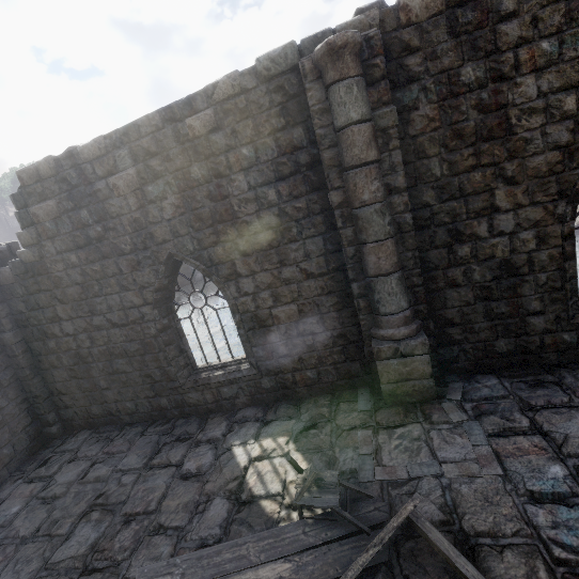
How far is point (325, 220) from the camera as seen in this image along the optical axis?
673 cm

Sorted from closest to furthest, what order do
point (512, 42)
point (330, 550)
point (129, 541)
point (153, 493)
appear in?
point (330, 550) → point (512, 42) → point (129, 541) → point (153, 493)

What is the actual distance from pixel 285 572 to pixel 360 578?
94 cm

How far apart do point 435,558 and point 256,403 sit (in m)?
4.82

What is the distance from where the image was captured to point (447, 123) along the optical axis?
19.4 ft

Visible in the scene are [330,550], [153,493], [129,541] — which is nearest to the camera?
[330,550]

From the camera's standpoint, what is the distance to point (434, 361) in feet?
23.3

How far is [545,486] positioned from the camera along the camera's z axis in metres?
4.87

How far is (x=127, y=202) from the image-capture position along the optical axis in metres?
7.05

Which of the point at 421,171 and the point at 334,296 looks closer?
the point at 421,171

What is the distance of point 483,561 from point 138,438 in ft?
24.3

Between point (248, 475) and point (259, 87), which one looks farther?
point (248, 475)

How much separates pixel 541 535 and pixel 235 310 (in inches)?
231

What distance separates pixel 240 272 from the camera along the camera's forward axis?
730 centimetres

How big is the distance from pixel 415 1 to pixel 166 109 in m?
4.54

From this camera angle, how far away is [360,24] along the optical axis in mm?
5459

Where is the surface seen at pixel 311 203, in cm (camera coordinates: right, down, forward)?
(40, -169, 665)

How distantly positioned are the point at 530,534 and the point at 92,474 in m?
8.13

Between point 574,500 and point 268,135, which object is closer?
point 574,500

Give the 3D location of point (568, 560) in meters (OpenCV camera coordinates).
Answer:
(3.07, 2.98, 4.06)

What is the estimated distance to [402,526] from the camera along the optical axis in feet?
15.9

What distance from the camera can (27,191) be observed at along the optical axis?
734cm

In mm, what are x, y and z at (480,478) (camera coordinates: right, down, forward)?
(2732, 2711, 5198)
